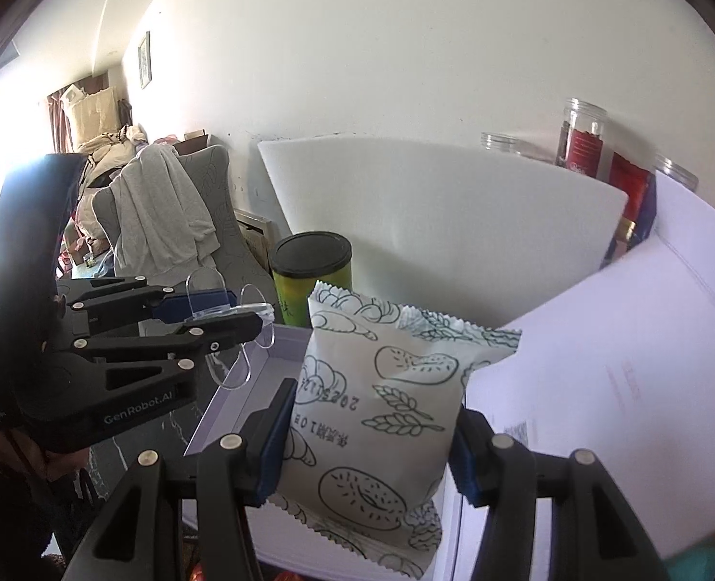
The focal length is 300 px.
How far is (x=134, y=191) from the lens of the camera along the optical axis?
62.2 cm

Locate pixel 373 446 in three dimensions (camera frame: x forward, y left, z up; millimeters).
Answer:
(79, -5, -46)

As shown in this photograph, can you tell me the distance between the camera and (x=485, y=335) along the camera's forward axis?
0.331ft

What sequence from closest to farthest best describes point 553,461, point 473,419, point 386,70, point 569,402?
point 553,461 → point 473,419 → point 569,402 → point 386,70

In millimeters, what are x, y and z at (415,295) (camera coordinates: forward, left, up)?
(325, -64, -5)

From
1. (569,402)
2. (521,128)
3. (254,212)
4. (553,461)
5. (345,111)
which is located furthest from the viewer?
(254,212)

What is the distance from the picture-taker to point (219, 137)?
878 mm

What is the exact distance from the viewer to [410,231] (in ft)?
0.892

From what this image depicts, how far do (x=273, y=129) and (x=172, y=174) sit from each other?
327 mm

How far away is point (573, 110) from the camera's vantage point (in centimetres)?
23.2

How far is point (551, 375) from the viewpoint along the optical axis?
175 millimetres

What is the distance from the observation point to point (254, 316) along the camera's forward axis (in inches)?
6.62

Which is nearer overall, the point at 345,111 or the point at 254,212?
the point at 345,111

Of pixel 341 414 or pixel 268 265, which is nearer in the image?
pixel 341 414

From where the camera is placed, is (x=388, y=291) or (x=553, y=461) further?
(x=388, y=291)

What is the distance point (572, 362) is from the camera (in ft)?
0.542

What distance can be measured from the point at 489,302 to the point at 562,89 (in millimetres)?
319

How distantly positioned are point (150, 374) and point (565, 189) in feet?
0.885

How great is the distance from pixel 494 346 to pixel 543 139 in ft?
1.248

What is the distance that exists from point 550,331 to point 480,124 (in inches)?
12.99

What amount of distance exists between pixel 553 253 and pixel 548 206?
0.042 m

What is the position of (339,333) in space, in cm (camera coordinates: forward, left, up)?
(10.4, 0.6, -1.5)

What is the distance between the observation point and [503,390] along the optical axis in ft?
0.662
